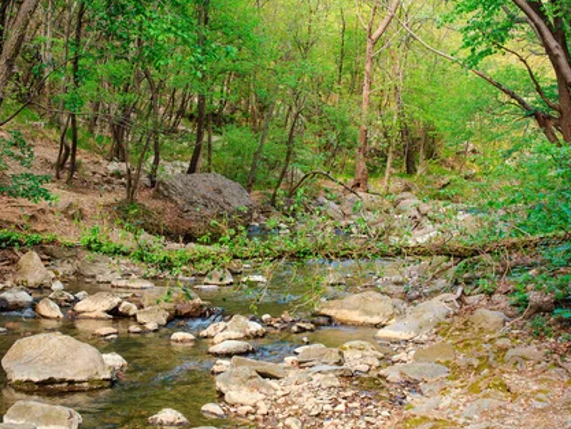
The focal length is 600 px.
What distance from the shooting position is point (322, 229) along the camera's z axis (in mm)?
7013

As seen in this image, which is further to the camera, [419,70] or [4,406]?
[419,70]

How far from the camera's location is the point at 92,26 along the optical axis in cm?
1742

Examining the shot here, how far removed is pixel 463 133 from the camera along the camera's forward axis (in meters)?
17.9

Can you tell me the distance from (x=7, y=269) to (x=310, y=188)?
13943mm

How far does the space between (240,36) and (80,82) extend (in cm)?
588

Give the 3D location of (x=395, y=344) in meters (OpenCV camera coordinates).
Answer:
(1.66, 1.98, 9.13)

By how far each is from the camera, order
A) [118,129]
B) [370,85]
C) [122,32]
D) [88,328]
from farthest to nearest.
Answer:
[370,85], [118,129], [122,32], [88,328]

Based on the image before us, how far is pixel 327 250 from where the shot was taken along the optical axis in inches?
275

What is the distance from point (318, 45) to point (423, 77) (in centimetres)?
615

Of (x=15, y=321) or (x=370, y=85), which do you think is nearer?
(x=15, y=321)

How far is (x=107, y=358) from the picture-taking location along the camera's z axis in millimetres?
7898

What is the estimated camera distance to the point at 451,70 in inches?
1139

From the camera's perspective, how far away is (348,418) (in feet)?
20.6

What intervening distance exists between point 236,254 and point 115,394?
2182 millimetres

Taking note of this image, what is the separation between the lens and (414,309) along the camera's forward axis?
34.2 ft

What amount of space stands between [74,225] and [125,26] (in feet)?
16.7

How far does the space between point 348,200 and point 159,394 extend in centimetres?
1825

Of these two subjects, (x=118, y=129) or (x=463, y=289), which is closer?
(x=463, y=289)

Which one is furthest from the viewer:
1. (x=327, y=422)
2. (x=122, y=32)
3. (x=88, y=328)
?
(x=122, y=32)

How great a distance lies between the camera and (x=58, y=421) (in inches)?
226

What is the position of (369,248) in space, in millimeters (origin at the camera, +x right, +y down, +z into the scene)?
(976, 399, 7007)

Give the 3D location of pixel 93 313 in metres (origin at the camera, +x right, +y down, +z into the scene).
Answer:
(-3.29, 1.69, 10.25)
